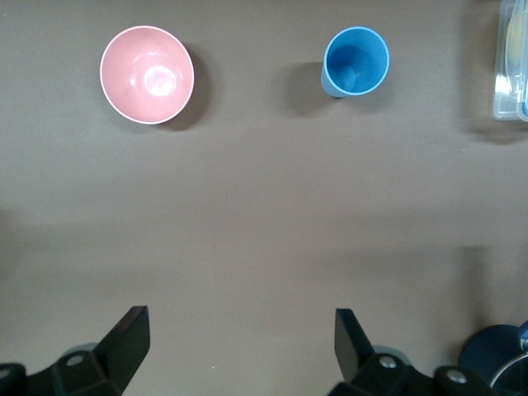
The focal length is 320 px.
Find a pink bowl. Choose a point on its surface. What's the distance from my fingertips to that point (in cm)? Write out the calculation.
Where the fingertips would meet: pixel (245, 315), depth: about 16.4 cm
Pink bowl: pixel (147, 72), depth: about 49.8 cm
Ahead = object depth - fingertip depth = 49.8 - 16.4 = 33.4 cm
Right of the fingertips: about -17.6 cm
Down from the fingertips: about -25.9 cm
Total distance = sqrt(ahead^2 + right^2 + down^2) = sqrt(33.4^2 + (-17.6)^2 + (-25.9)^2) = 45.8 cm
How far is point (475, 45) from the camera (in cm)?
49.7
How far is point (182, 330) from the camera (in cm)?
57.4
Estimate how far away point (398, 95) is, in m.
0.509
